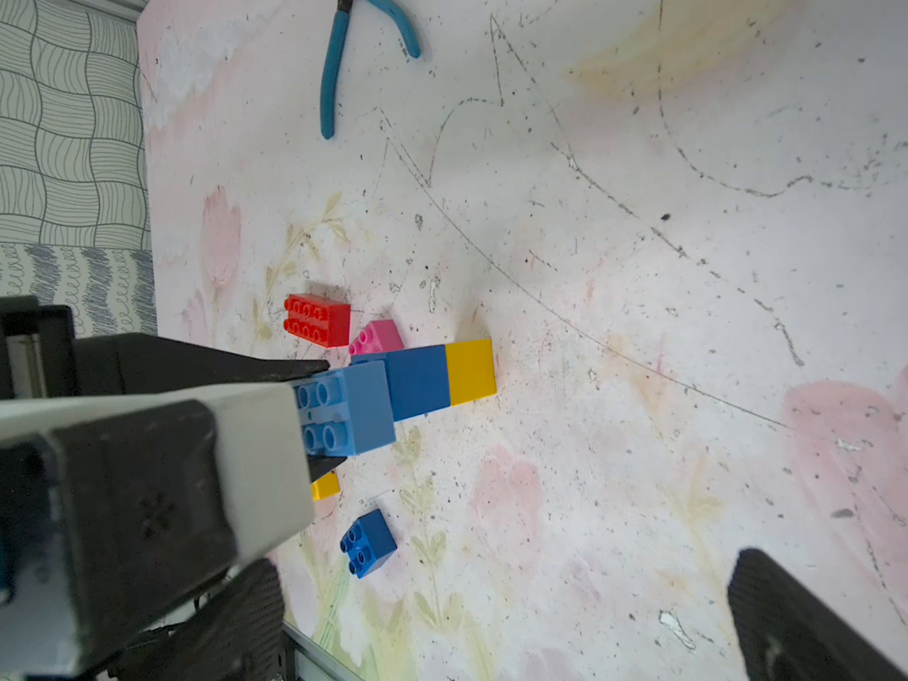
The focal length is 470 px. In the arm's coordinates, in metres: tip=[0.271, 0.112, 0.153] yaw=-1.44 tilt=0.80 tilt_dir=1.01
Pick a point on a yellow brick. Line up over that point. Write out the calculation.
Yellow brick: at (471, 374)
Where the gripper would land: (704, 441)
Gap right in the image ≈ -0.114 m
Gap up in the image ≈ 0.021 m
Image right, in the arm's axes = (cos(yaw), sin(yaw)) = (cos(-1.44), sin(-1.44)) = (0.130, -0.991)
Image up, in the arm's axes = (-sin(yaw), cos(yaw)) = (0.991, 0.130)
Move = gap right · image right + gap up · image up = -0.114 · (0.130, -0.991) + 0.021 · (0.991, 0.130) = (0.006, 0.116) m
Target = tip + move = (0.271, 0.112) + (0.006, 0.116) = (0.277, 0.228) m
Distance to move = √(0.006² + 0.116²) = 0.116 m
Lined up before the move (within 0.02 m)? 0.116 ≥ 0.02, so no
